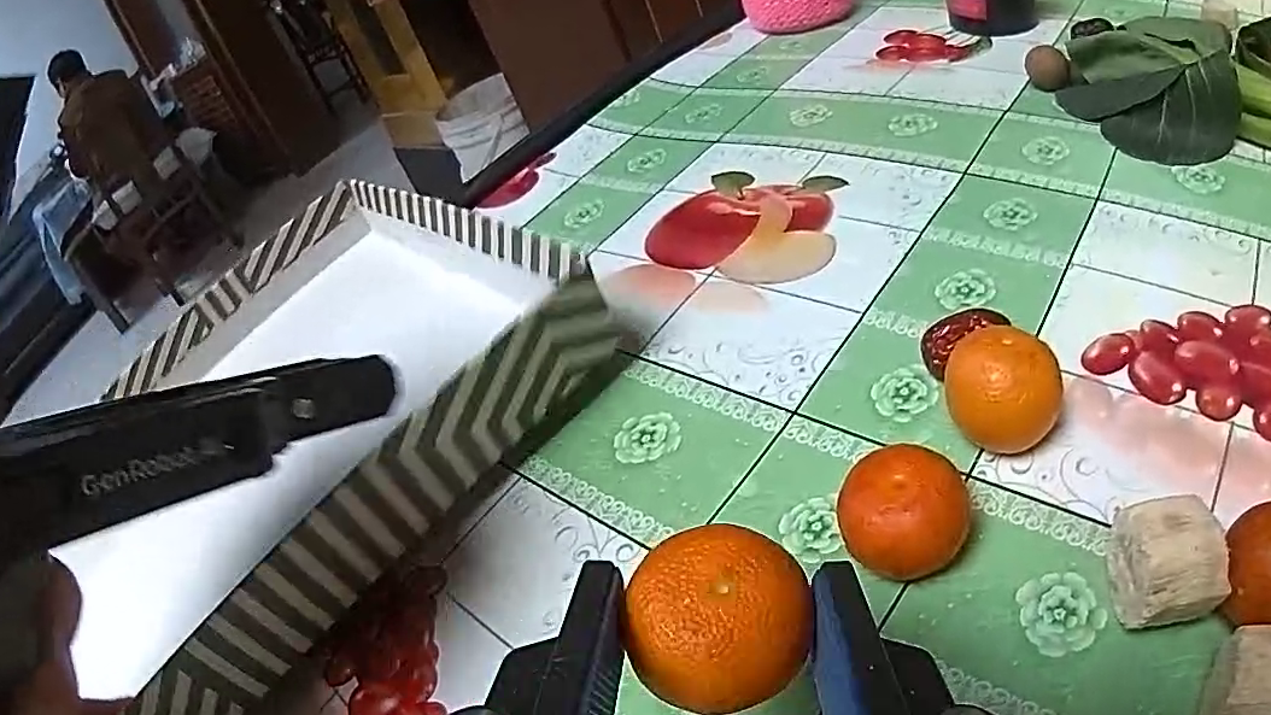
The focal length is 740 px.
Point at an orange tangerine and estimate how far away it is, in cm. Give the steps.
Location: (716, 617)
Edges: (625, 619), (812, 619)
Size in pixels = 812 − 625 = 187 px
True size ≈ 2.9 cm
Depth = focal length × true size / size in pixels = 740 × 2.9 / 187 = 11.5 cm
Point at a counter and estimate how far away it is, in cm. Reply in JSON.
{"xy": [1060, 217], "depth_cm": 25.5}
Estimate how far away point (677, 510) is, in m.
0.214
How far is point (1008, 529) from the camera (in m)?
0.179
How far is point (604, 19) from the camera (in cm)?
137.1
